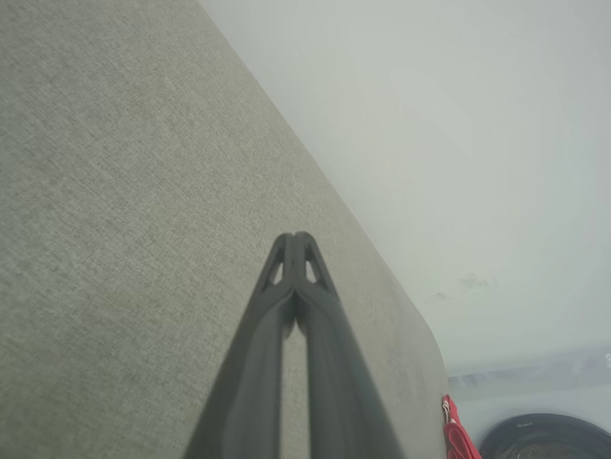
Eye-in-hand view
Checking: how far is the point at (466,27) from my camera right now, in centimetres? ~49.4 centimetres
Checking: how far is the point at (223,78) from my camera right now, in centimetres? ~32.6 centimetres
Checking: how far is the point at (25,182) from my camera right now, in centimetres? ~14.2 centimetres
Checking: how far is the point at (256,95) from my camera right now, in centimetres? ~38.5 centimetres
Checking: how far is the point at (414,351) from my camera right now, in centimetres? ~49.8 centimetres
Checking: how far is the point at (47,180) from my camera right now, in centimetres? ~15.0 centimetres
